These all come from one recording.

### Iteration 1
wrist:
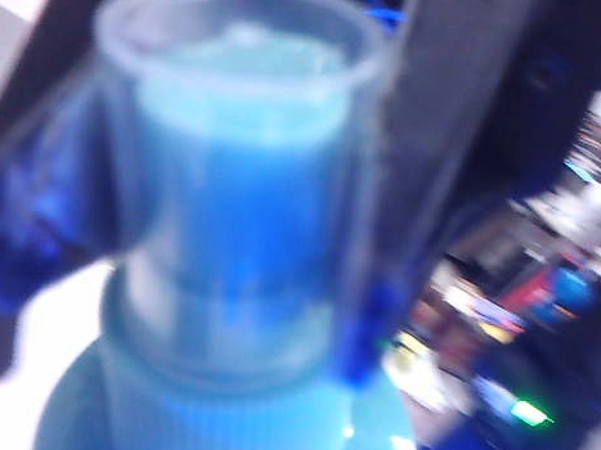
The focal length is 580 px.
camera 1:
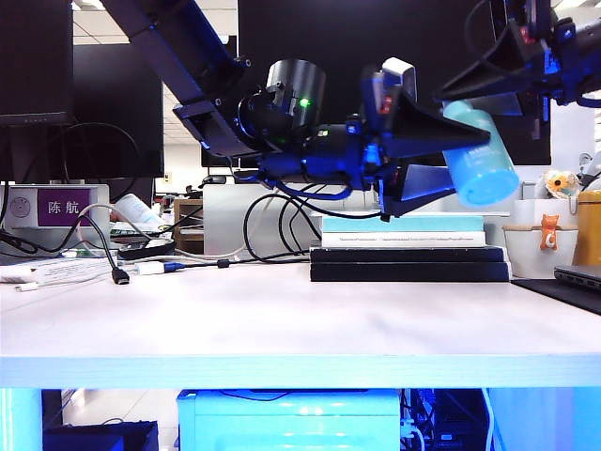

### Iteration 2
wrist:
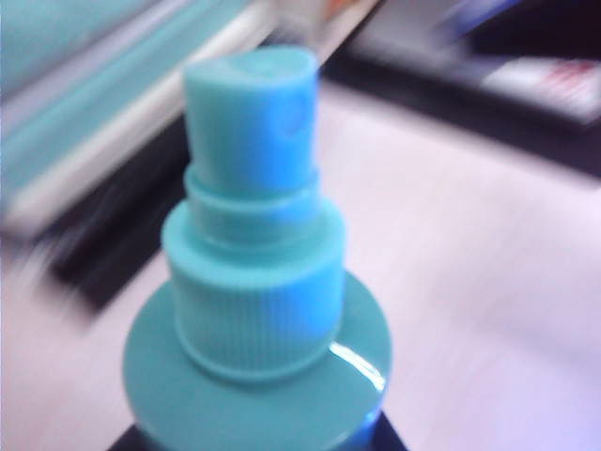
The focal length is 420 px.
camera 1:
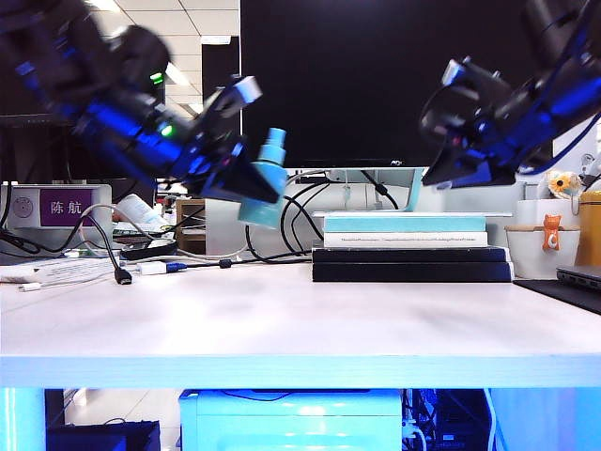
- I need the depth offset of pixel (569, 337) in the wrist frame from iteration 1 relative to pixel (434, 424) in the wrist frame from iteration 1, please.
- about -9.8cm

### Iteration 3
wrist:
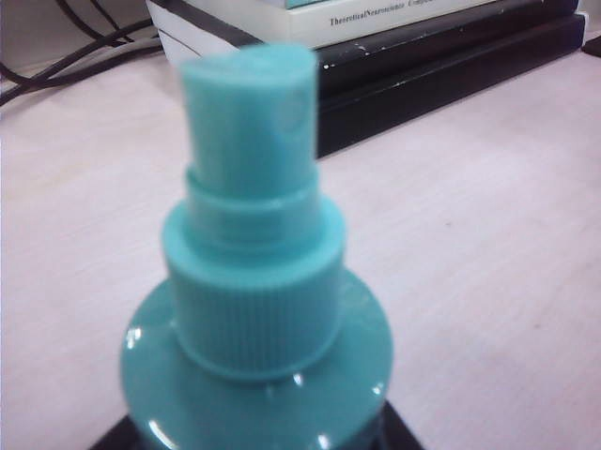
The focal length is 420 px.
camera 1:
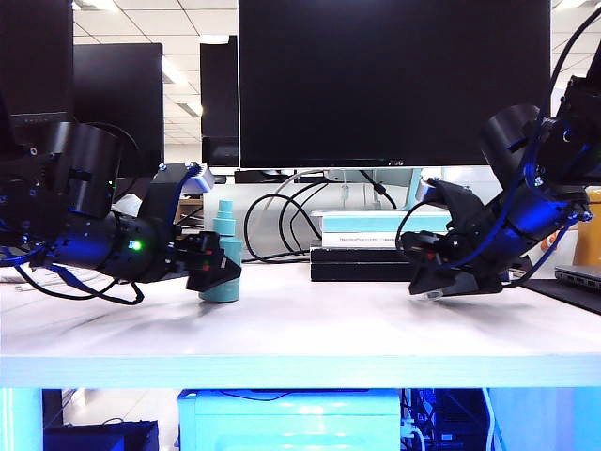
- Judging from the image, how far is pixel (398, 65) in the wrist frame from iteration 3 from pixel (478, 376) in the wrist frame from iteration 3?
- about 19.8cm
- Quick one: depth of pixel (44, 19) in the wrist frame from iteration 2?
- about 24.2cm
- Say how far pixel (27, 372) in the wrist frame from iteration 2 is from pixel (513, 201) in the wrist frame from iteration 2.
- about 33.4cm
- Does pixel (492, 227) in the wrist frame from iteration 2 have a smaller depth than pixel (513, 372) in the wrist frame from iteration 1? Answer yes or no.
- yes
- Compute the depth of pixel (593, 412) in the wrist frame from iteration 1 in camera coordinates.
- about 34.6cm
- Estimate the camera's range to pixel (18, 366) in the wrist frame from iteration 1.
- about 26.1cm
